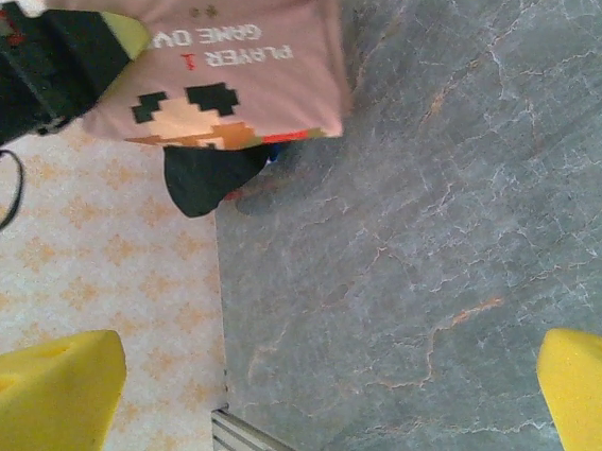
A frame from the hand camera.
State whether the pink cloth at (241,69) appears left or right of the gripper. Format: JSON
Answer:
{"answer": "left"}
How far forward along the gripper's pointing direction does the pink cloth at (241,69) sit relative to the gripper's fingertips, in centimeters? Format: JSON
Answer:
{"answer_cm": 27.7}
